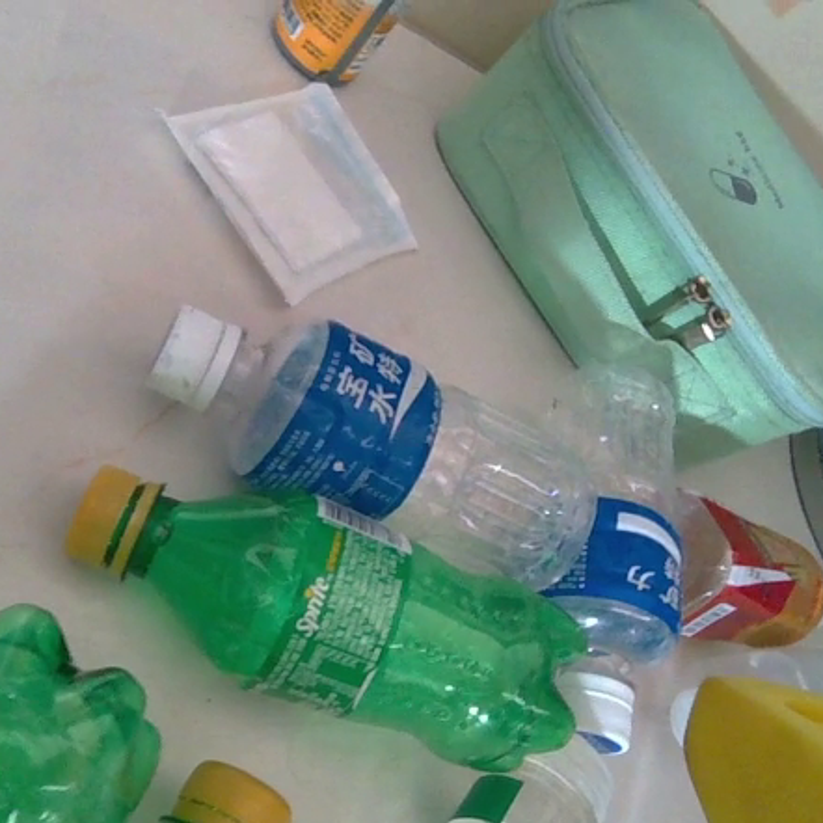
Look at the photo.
1. Reading the objects left to right like words in a sentence, does the crushed green bottle @ (60, 740) come before or after the white packet @ (283, 162)?
before
2. A box must be placed so both the crushed green bottle @ (60, 740) and the white packet @ (283, 162) are to its left in the image. Which one should it sit just beside, the white packet @ (283, 162) or the crushed green bottle @ (60, 740)?
the white packet
3. If a cord tied at the lens exactly reached the crushed green bottle @ (60, 740), would it be too short for the white packet @ (283, 162)?
yes
